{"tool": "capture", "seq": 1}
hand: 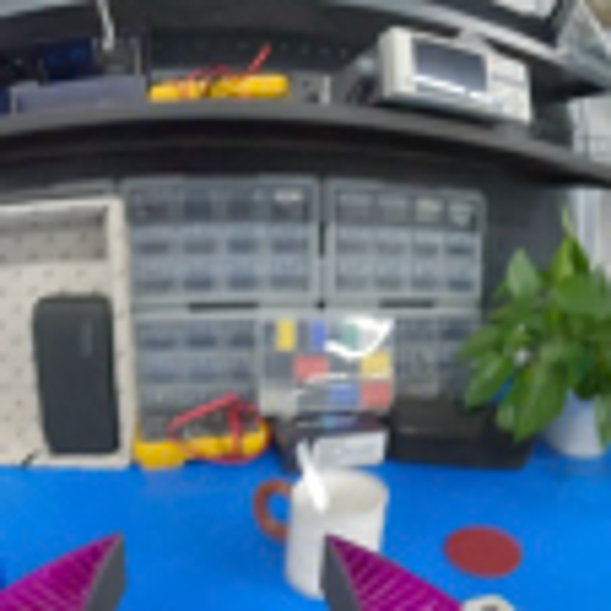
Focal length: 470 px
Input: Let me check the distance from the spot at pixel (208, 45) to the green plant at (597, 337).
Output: 77.0 cm.
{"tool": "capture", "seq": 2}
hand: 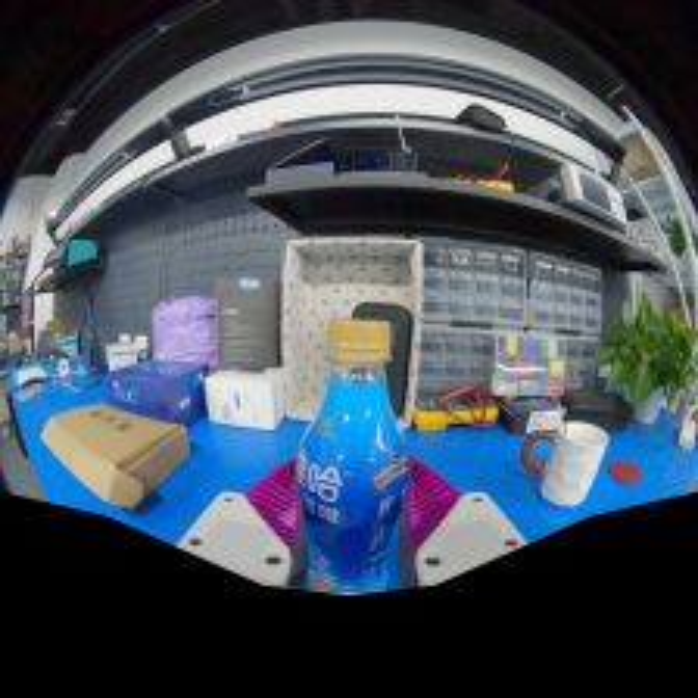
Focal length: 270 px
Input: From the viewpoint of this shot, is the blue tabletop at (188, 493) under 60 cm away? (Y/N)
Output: Y.
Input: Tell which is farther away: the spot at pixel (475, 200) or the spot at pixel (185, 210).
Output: The spot at pixel (185, 210).
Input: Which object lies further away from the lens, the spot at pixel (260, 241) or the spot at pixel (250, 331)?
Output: The spot at pixel (260, 241).
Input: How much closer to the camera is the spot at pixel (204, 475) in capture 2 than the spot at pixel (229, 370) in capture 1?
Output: 37.4 cm.
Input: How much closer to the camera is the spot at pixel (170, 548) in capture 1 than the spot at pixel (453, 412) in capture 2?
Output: 6.6 cm.
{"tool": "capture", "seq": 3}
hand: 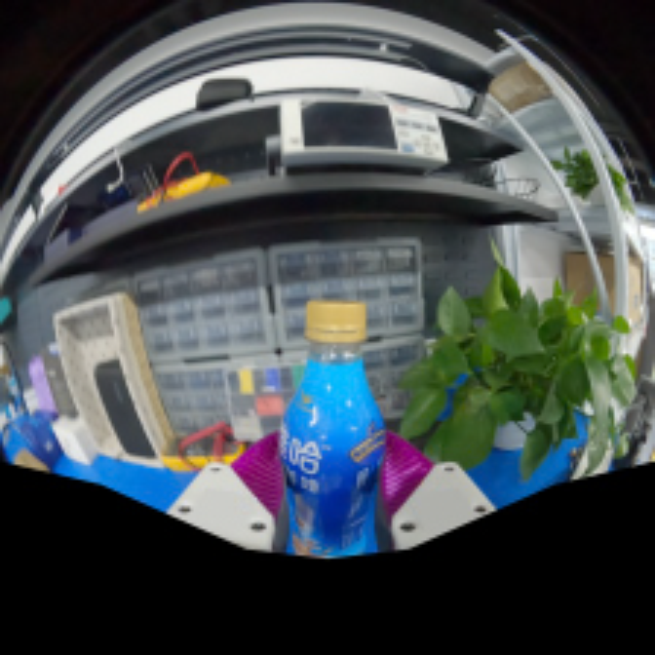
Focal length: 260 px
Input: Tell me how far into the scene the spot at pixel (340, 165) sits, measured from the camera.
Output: 27.7 cm.
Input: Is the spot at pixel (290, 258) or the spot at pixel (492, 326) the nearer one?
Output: The spot at pixel (492, 326).
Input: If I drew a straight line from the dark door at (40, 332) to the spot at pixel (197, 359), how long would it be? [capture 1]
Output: 23.2 cm.
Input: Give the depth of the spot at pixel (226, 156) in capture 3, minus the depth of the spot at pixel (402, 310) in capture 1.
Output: -24.6 cm.
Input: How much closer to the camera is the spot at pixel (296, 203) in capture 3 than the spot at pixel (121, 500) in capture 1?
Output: 13.7 cm.
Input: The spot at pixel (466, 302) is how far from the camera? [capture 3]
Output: 43.8 cm.
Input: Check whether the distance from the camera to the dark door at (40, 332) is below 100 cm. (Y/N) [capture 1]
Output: Y.
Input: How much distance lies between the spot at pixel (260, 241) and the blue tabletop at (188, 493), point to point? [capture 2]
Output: 69.9 cm.
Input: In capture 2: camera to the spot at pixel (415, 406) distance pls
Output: 52.6 cm.
